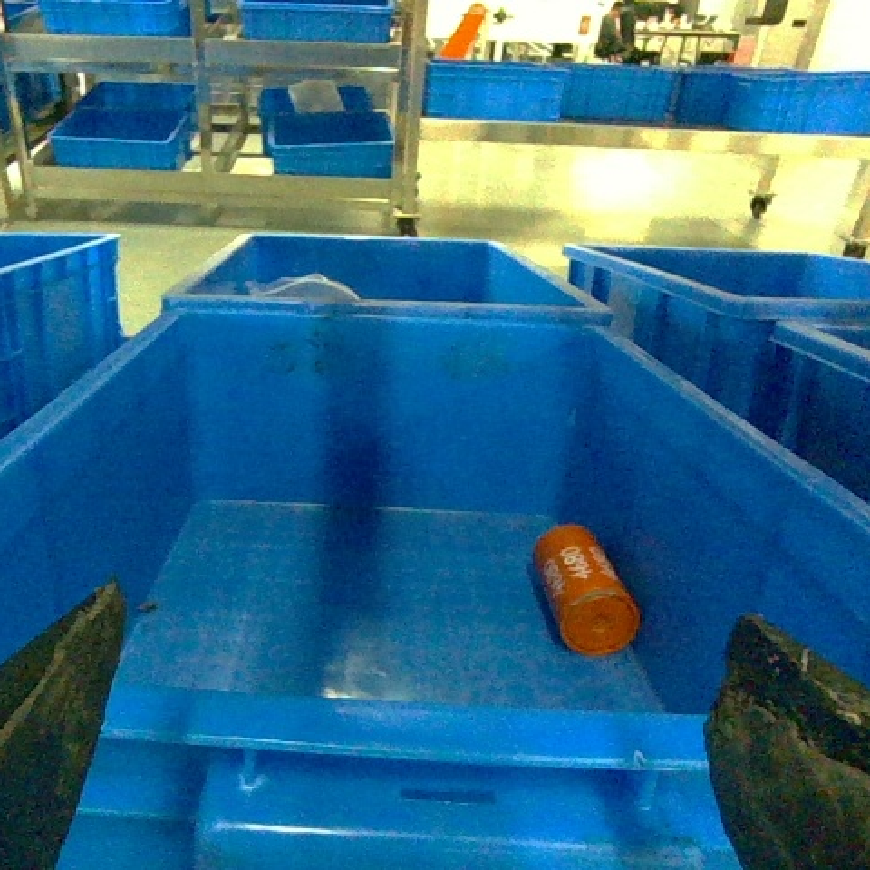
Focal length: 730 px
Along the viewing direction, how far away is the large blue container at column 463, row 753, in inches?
Somewhere near 5.9 inches.
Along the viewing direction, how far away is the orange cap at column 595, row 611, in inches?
Somewhere near 16.2 inches.
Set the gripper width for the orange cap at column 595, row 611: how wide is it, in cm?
Probably around 4.1 centimeters.
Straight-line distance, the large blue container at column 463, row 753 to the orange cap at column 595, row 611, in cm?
Somewhere around 29.0 centimeters.
